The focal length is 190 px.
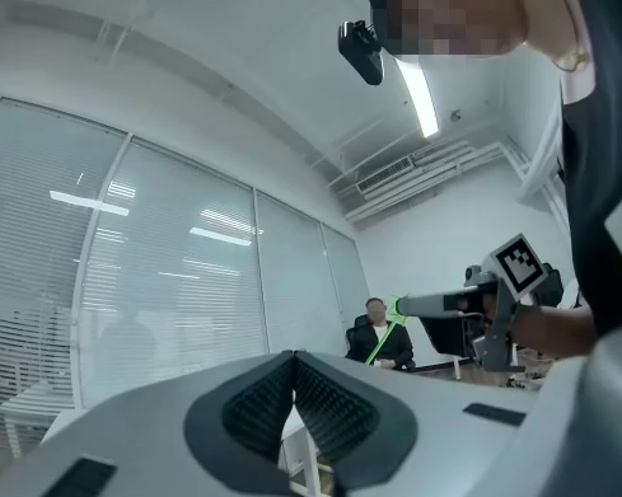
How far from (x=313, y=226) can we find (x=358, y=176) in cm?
144.2

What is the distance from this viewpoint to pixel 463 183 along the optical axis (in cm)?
252.5

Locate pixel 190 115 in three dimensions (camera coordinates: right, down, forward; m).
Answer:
(-0.970, -1.128, 1.227)

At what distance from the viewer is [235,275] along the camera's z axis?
1167 mm

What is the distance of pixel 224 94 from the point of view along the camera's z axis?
1.579 m

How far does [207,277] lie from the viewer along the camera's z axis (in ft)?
3.304

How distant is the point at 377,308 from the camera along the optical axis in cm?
171.3

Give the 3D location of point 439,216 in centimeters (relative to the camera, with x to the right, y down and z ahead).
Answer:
(193.0, -48.1, 263.4)

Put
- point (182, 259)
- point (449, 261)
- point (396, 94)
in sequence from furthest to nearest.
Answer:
point (449, 261)
point (396, 94)
point (182, 259)

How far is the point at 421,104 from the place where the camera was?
1472mm

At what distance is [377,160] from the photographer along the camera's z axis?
277.4cm

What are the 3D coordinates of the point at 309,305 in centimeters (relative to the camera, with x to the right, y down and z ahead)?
(-0.7, 50.5, 164.8)

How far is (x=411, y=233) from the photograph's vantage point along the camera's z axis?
2805 mm

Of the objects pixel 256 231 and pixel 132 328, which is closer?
pixel 132 328

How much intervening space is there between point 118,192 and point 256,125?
1.766m

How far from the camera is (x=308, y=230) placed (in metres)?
2.071

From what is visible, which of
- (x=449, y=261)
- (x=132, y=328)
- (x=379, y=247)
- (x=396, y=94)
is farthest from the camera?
(x=379, y=247)

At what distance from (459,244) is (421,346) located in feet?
4.950

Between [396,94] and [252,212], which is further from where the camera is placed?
[396,94]

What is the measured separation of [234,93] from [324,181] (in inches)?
70.71

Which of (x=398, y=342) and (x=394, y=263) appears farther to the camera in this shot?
(x=394, y=263)

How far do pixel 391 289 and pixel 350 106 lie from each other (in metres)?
2.494

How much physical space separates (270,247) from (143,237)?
0.910 metres
